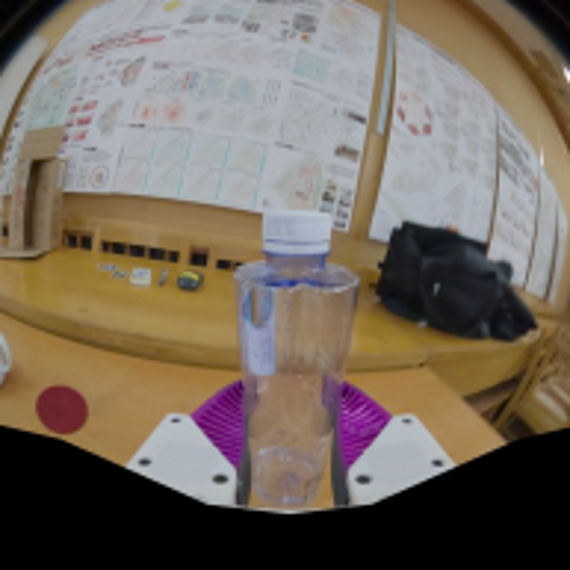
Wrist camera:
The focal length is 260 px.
Question: For pixel (237, 220) and pixel (367, 382), which is farther from the camera?
[A] pixel (237, 220)
[B] pixel (367, 382)
Answer: A

Question: please estimate depth for pixel (364, 128)
[A] 5017 millimetres
[B] 2706 millimetres
[C] 787 millimetres
[D] 1460 millimetres
Answer: C

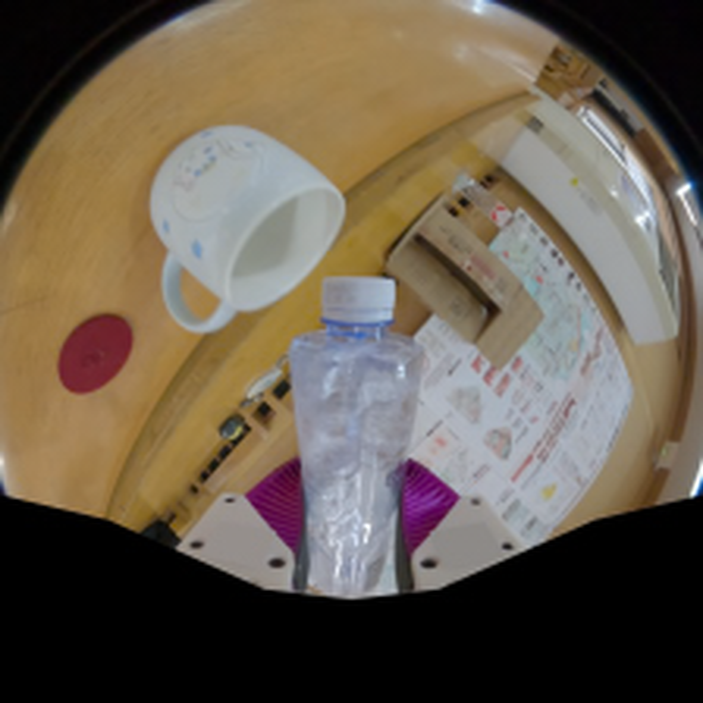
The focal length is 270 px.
Question: For pixel (525, 503) and pixel (211, 252), which is farther from the camera?
[A] pixel (211, 252)
[B] pixel (525, 503)
Answer: B

Question: please estimate depth for pixel (569, 318)
[A] 816 millimetres
[B] 1253 millimetres
[C] 1924 millimetres
[D] 2954 millimetres
Answer: A

